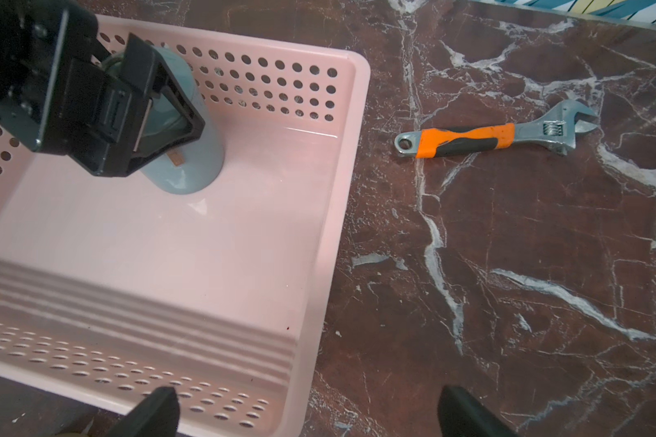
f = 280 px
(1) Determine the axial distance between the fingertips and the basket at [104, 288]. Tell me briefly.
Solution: Close to 14.0 centimetres.
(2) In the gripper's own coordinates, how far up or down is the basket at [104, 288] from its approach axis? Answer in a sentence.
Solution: Move 5.7 centimetres down.
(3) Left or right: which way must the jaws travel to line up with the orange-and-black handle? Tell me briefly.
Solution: My answer: right.
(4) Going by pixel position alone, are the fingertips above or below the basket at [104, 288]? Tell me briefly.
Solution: In the picture, the fingertips are below the basket at [104, 288].
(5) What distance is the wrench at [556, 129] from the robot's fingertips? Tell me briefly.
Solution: Close to 34.1 centimetres.
